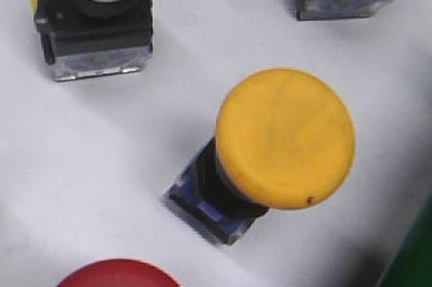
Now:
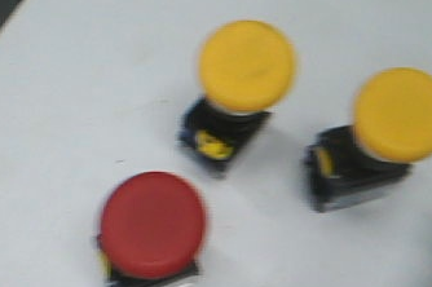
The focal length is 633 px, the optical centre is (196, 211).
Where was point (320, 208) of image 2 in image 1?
[299, 15]
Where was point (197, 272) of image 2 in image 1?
[150, 44]
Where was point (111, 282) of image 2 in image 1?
[41, 23]
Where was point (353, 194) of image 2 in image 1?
out of view
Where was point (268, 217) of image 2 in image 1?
[239, 14]
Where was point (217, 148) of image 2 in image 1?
out of view
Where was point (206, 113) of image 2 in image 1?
out of view
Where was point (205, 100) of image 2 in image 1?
out of view
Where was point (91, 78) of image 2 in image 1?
out of view
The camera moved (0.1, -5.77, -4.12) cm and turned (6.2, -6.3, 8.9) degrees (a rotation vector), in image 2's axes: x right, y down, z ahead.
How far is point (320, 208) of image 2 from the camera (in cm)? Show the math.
In image 1: (299, 15)
Lens distortion: small
Corrected for the turn = (299, 15) rotated by (-6.2, 6.3, -8.9) degrees = (341, 66)
Disparity in y = 66 - 208 = -142 px
Pixels from centre = 66 - 211 = -145 px
Depth = (focal length * move down - pixels from centre * move ahead) / disparity = (633 * (-5.77) - (-145) * (-4.12)) / (-142) = (-3652.41 - 597.4) / (-142) = -4249.81 / (-142) = 29.9 cm
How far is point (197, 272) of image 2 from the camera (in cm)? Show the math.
In image 1: (150, 44)
Lens distortion: small
Corrected for the turn = (150, 44) rotated by (-6.2, 6.3, -8.9) degrees = (200, 119)
Disparity in y = 119 - 272 = -153 px
Pixels from centre = 119 - 211 = -92 px
Depth = (focal length * move down - pixels from centre * move ahead) / disparity = (633 * (-5.77) - (-92) * (-4.12)) / (-153) = (-3652.41 - 379.04) / (-153) = -4031.45 / (-153) = 26.3 cm
